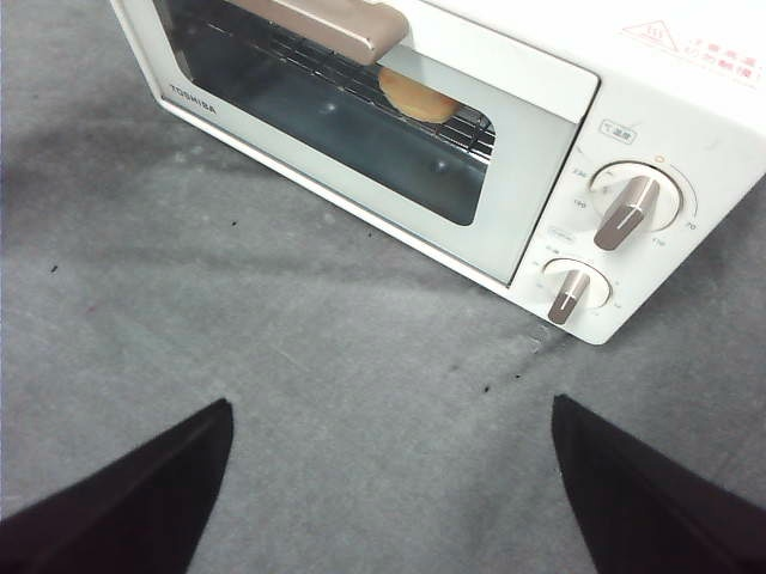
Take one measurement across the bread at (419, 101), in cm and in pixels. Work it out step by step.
Actual size ≈ 4.3 cm
Edge pixels: (379, 83), (450, 116)
Apparent size = √((450 - 379)² + (116 - 83)²) = 78 px
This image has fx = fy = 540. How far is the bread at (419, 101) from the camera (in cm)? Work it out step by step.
Distance = focal length · actual size / apparent size = 540 · 4.3 / 78 = 29.8 cm
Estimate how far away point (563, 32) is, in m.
0.197
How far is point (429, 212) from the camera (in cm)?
33.3
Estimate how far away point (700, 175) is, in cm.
20.1
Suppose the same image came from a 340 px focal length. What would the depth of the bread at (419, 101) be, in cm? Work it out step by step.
Distance = focal length · actual size / apparent size = 340 · 4.3 / 78 = 18.7 cm
